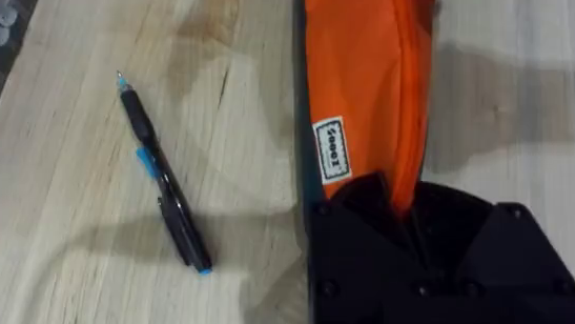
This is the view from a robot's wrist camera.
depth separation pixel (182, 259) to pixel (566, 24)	9.0 centimetres
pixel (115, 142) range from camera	25.4 centimetres
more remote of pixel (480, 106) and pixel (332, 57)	pixel (480, 106)
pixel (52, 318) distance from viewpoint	22.3 centimetres
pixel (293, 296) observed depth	24.1 centimetres
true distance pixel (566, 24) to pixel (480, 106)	12.6 centimetres
